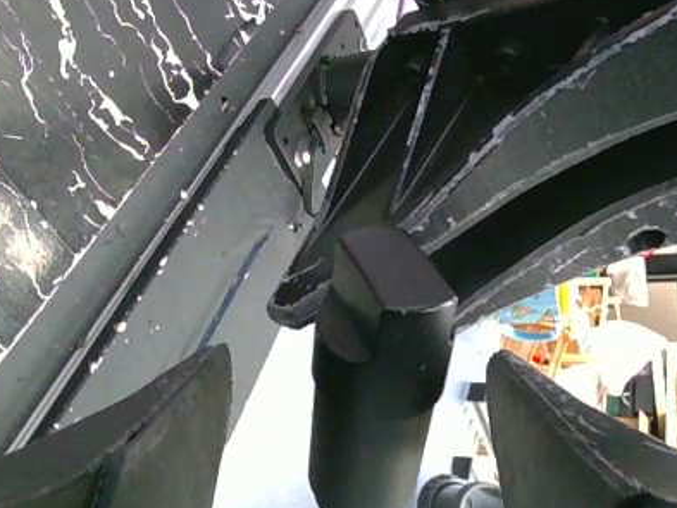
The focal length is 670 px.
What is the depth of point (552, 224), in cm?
15.1
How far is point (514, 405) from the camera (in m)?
0.120
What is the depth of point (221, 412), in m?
0.139
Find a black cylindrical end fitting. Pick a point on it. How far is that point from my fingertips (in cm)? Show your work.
Where the fingertips would meet: at (355, 358), depth ≈ 14.9 cm
Black cylindrical end fitting: at (390, 307), depth ≈ 10.5 cm
Ahead = object depth - fingertip depth = 10.5 - 14.9 = -4.4 cm
Right of the fingertips ≈ 0.6 cm
Down from the fingertips ≈ -1.4 cm
Total distance = √(ahead² + right² + down²) = √((-4.4)² + 0.6² + (-1.4)²) = 4.7 cm
